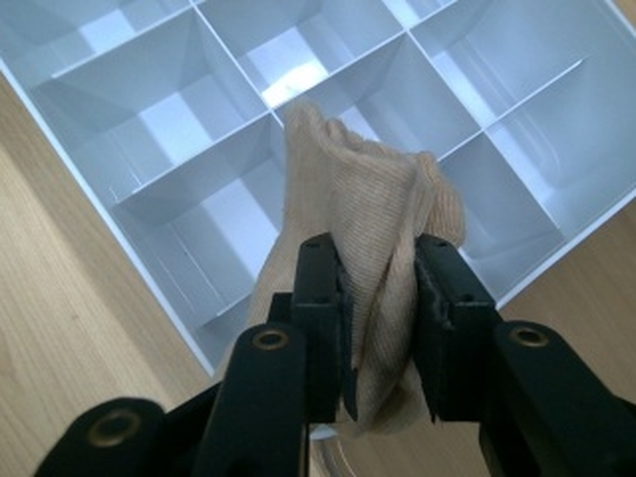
**Please determine whether point 219,317 is closer to the camera than point 267,332.
[A] No
[B] Yes**
A

**Could you estimate how much farther point 30,295 is from the camera than point 311,315?
[A] 7.2 cm
[B] 15.2 cm**
B

**how far away is point 219,317 from point 150,102
[A] 25.5 cm
[B] 48.7 cm
[C] 92.9 cm
[D] 13.4 cm**
D

